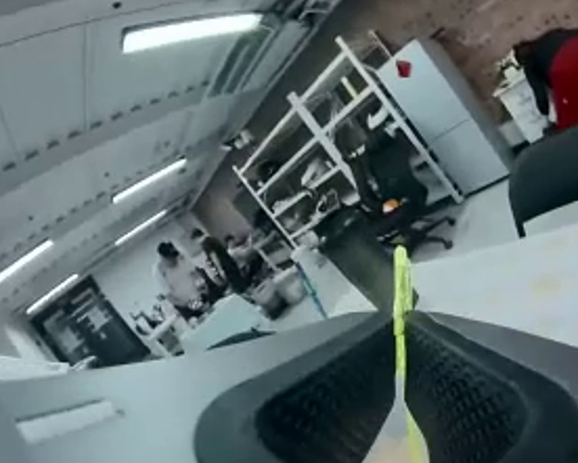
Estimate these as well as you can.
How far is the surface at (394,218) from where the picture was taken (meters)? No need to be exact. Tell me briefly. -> About 2.5 meters.
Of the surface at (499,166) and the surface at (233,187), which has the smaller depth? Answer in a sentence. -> The surface at (499,166) sits closer.
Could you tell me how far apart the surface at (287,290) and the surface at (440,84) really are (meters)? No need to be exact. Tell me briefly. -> roughly 3.0 meters
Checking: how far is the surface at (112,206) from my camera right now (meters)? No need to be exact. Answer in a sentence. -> It's 5.2 meters away.
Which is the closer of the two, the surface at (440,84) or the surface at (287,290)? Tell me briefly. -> The surface at (440,84), by the look of it.
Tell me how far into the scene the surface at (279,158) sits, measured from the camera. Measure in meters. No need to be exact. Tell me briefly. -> Somewhere near 4.8 meters.
